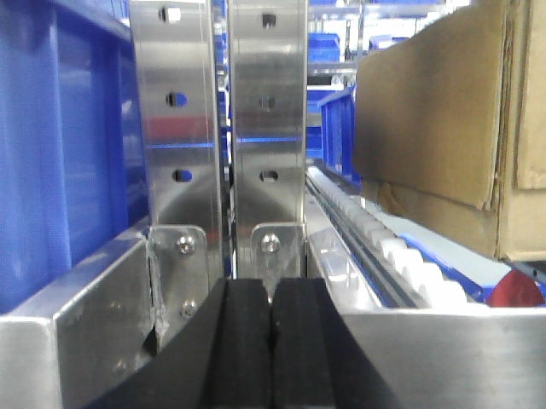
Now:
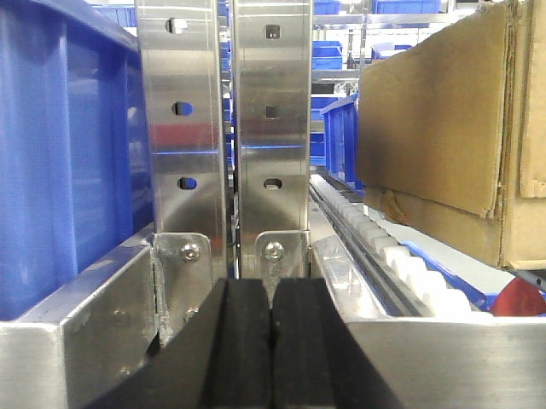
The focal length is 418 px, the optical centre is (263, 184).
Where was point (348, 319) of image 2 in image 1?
[344, 311]
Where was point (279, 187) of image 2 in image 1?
[275, 179]
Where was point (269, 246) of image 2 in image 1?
[265, 239]
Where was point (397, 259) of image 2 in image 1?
[394, 251]
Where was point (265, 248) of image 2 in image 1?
[261, 241]
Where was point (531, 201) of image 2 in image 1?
[527, 192]
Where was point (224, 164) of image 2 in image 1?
[220, 157]
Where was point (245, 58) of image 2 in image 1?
[240, 49]
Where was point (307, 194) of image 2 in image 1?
[303, 187]
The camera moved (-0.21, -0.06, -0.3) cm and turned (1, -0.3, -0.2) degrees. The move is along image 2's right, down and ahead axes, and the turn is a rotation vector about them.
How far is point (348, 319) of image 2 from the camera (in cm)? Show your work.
In image 1: (344, 311)
Lens distortion: small
Corrected for the turn = (344, 311) rotated by (-1, 0.3, 0.2) degrees = (346, 319)
Disparity in x = 346 - 348 = -2 px, too small to triangulate
Depth ≈ 16.6 cm
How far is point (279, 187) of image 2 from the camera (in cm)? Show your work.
In image 1: (275, 179)
Lens distortion: small
Corrected for the turn = (275, 179) rotated by (-1, 0.3, 0.2) degrees = (277, 186)
Disparity in x = 277 - 279 = -2 px, too small to triangulate
Depth ≈ 26.9 cm
